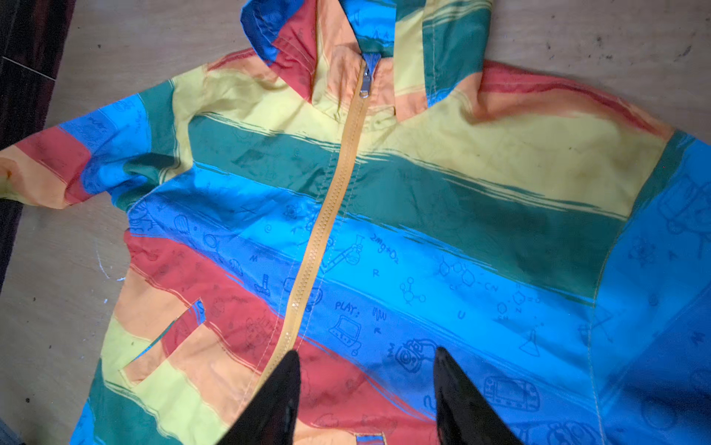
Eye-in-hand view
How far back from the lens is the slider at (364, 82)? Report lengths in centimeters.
Approximately 22.9 cm.
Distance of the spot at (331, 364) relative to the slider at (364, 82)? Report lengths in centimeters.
Approximately 23.3 cm.
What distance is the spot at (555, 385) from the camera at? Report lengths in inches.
Approximately 6.1 in.
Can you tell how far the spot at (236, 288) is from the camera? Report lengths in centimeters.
Approximately 25.3 cm.
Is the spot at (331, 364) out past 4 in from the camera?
Yes.
